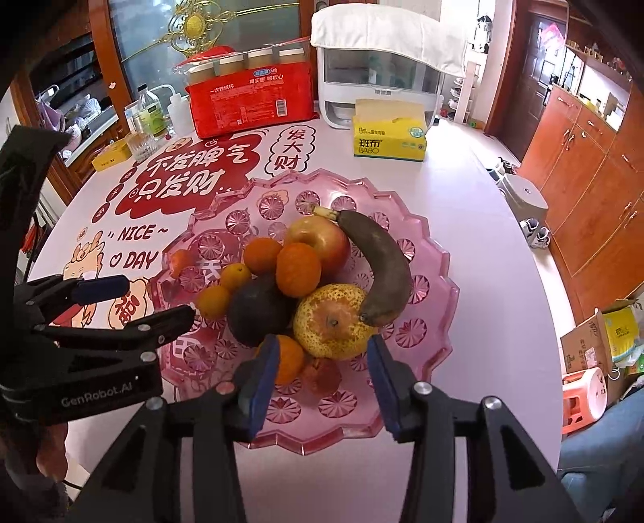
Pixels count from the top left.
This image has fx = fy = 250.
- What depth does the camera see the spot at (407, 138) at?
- Around 35.5 centimeters.
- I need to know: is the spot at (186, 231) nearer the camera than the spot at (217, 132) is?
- Yes.
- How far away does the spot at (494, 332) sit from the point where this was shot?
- Around 22.6 centimeters.
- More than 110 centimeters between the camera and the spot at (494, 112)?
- Yes.
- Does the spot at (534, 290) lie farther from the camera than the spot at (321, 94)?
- No.
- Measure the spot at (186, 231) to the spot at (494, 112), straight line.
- Around 326.8 centimeters.
